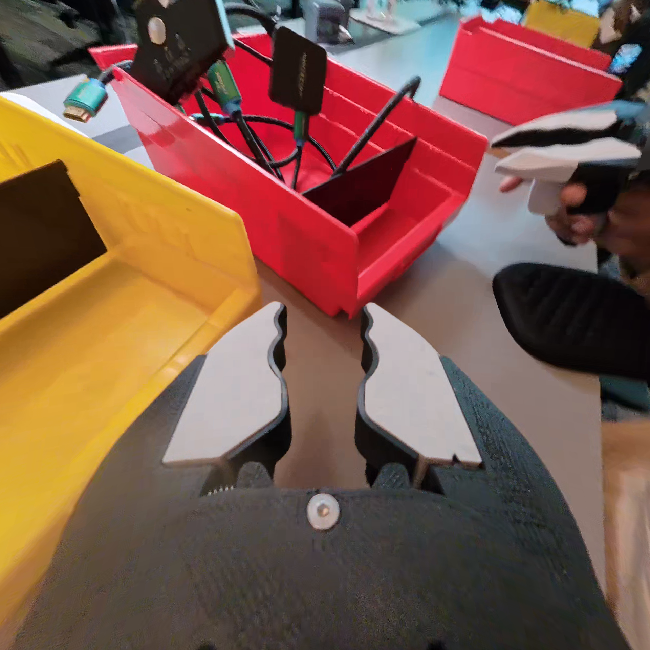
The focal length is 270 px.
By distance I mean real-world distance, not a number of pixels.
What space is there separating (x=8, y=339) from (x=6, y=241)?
0.225ft

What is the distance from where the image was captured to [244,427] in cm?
6.9

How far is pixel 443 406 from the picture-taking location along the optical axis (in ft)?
0.247

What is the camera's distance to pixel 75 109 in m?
0.192

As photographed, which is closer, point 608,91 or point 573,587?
point 573,587

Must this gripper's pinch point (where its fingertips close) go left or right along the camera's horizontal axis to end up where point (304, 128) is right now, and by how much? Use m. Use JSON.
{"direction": "left", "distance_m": 0.023}

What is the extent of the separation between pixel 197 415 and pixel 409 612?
0.192ft

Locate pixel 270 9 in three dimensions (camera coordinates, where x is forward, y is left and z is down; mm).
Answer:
(3294, 660, -3809)

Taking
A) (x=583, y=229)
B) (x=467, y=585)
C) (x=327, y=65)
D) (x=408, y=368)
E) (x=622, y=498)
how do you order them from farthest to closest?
(x=327, y=65) > (x=583, y=229) > (x=622, y=498) > (x=408, y=368) > (x=467, y=585)

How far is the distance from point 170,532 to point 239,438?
0.86 inches

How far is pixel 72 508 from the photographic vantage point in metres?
0.114

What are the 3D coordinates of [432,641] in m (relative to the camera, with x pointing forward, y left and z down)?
(0.037, -0.015, 0.043)

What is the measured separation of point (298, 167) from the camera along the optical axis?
1.028 feet

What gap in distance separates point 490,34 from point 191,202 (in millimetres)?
635

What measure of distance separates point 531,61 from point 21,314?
0.770 metres

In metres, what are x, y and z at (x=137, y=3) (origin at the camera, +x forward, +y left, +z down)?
(0.203, 0.139, -0.239)

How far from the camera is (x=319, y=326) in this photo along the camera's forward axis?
0.242m

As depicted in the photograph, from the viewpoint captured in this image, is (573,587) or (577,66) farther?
(577,66)

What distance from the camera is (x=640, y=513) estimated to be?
0.583ft

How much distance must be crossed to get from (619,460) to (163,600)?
1.040ft

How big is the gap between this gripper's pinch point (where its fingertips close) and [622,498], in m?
0.247

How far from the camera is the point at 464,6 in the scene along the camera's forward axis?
336.8 centimetres

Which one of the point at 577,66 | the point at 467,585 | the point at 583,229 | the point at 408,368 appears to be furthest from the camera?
the point at 577,66

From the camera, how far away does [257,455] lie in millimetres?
68

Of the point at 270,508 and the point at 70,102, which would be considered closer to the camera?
the point at 270,508

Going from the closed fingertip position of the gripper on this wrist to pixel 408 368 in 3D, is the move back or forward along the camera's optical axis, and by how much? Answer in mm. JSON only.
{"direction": "back", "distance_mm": 56}

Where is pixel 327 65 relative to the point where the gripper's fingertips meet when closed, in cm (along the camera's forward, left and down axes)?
(15.5, -0.4, -27.5)
